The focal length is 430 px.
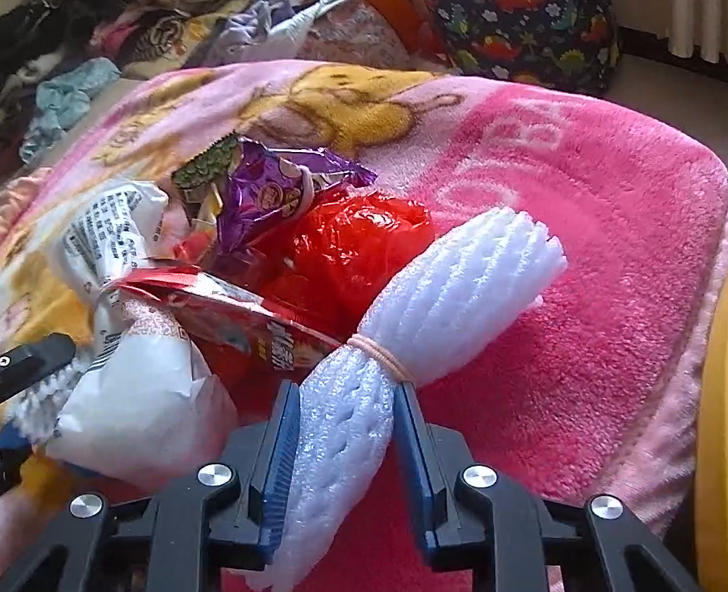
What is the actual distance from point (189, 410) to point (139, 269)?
6.5 cm

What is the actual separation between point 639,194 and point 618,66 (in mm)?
1208

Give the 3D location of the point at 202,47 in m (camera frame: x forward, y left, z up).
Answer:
(1.291, 0.582, 0.909)

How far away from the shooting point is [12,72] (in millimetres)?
1022

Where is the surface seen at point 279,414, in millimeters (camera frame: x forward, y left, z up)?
(104, 21, -30)

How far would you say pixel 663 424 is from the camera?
0.429 feet

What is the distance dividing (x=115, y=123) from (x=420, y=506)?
79.0 cm

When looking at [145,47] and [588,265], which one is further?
[145,47]

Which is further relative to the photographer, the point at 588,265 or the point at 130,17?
the point at 130,17

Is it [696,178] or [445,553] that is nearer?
[445,553]

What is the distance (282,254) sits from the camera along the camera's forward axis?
182 mm

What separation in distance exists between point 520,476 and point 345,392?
0.073 metres

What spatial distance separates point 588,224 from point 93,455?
0.748 ft

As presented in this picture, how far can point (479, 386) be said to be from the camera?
15.8cm

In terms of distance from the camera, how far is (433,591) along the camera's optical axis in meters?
0.118

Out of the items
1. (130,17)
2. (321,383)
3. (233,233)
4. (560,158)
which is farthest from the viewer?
(130,17)

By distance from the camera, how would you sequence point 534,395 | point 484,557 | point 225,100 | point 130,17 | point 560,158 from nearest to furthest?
point 484,557, point 534,395, point 560,158, point 225,100, point 130,17

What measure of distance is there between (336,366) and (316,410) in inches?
0.60

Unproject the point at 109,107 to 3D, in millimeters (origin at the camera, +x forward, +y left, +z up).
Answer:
(901, 664, 497)

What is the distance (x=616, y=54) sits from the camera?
0.906 metres

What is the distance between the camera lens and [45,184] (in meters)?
0.602

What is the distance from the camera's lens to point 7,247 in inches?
20.23

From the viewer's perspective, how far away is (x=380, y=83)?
0.307m
